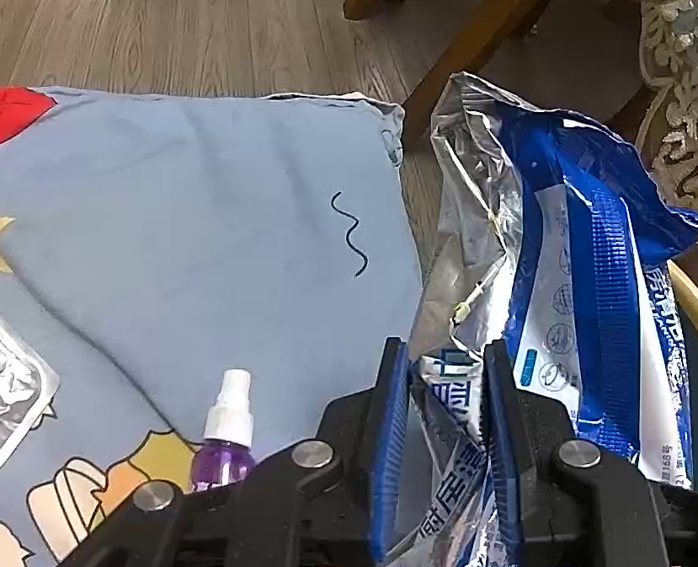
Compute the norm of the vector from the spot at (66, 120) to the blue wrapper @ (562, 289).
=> 0.306 m
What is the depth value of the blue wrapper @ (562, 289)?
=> 0.127 m
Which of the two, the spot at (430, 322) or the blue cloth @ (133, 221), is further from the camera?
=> the blue cloth @ (133, 221)
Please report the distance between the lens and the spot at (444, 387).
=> 0.113 m
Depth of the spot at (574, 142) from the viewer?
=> 0.129 m
